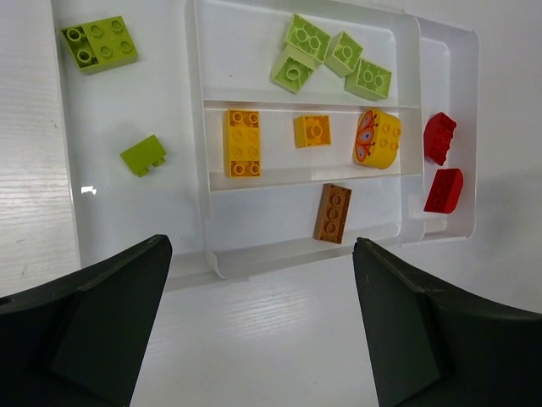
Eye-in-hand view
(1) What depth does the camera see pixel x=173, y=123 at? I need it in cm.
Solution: I'd estimate 30.4 cm.
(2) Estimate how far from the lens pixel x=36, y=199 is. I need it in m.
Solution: It's about 0.264 m away.
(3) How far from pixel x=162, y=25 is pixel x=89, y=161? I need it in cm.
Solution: Estimated: 13.7 cm.
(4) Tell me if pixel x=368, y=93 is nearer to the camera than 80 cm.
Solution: Yep
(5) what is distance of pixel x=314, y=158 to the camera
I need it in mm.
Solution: Roughly 370 mm.
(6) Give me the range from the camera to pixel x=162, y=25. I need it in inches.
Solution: Roughly 11.6 in.
